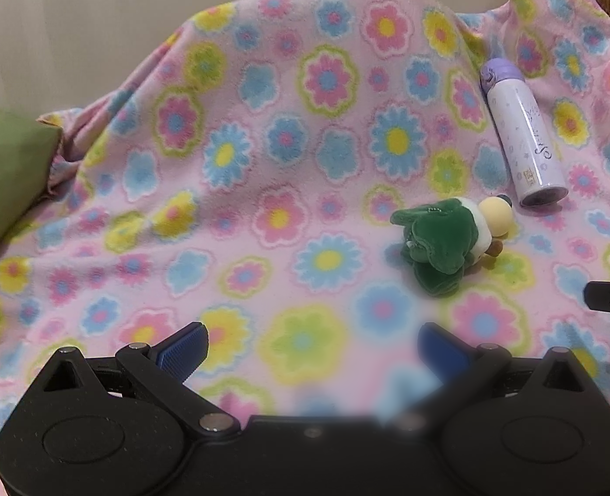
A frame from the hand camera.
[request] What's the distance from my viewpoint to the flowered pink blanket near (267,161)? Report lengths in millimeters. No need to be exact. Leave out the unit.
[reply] 330
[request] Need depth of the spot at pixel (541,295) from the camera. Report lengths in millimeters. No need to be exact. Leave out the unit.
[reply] 201
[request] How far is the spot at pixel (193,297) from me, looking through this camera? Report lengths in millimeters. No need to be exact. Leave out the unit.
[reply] 270
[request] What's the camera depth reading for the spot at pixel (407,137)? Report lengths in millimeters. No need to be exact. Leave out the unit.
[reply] 324
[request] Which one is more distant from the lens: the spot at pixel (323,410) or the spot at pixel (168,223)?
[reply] spot at pixel (168,223)
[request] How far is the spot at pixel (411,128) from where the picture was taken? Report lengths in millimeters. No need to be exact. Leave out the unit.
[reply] 322
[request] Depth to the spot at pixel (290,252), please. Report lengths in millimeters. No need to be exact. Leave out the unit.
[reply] 309
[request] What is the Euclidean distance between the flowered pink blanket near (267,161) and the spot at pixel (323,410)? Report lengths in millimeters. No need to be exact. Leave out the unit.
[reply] 248
